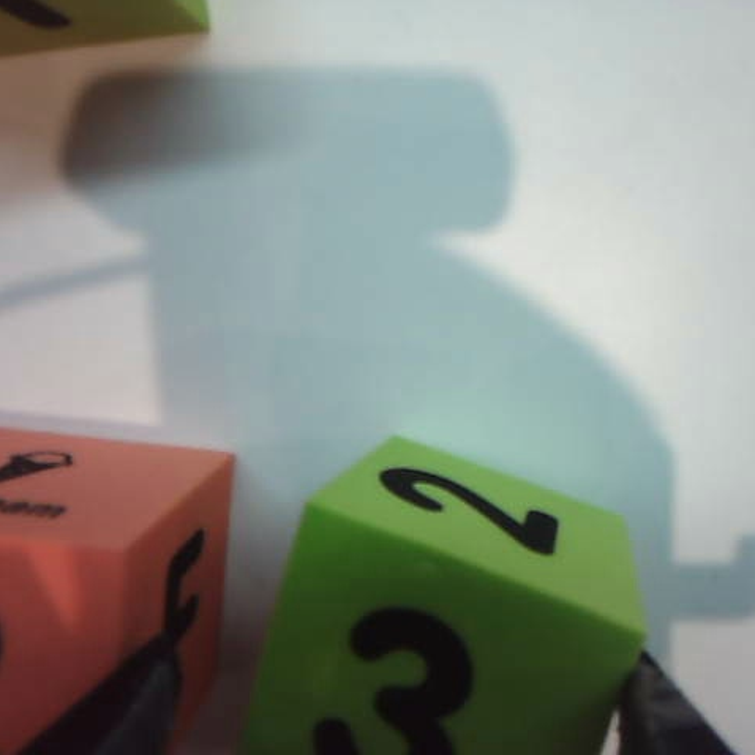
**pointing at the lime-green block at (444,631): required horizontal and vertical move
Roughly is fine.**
Right 6 mm / up 3 mm

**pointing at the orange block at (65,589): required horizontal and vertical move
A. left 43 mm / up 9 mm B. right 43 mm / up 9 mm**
A

